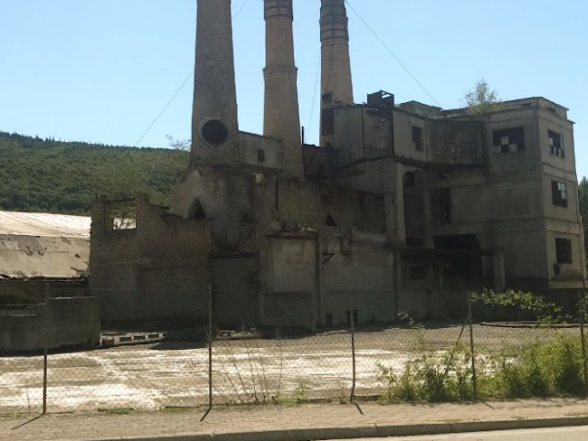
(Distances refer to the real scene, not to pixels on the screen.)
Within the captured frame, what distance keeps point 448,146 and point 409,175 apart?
4.27 meters

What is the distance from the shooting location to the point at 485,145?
54311 mm

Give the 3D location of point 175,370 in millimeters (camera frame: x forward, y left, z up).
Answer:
(19147, 2805, -3559)

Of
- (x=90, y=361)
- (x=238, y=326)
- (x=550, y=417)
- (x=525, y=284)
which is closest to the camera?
(x=550, y=417)

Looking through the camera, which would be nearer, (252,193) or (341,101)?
(252,193)

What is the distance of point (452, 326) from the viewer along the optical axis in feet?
131

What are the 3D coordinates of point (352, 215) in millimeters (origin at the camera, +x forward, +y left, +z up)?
(48666, -3521, 324)

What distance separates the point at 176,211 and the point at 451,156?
2012 centimetres

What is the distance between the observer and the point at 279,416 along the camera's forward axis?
1127 cm

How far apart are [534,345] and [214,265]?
24392mm

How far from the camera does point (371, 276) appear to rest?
1697 inches

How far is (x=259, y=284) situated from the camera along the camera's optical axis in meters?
36.5

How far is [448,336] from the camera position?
32202mm

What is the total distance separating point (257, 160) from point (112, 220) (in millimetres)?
10808

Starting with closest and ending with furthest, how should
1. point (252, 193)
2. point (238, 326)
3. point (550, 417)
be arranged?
point (550, 417) → point (238, 326) → point (252, 193)

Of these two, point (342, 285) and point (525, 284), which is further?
point (525, 284)

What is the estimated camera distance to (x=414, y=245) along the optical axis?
53.5 meters

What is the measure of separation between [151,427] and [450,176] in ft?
155

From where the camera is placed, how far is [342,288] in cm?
4101

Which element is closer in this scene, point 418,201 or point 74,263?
point 74,263

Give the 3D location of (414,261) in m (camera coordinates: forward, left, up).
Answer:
(48.94, -7.28, -2.45)

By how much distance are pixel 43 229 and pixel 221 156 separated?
10496 millimetres

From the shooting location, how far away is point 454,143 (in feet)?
175
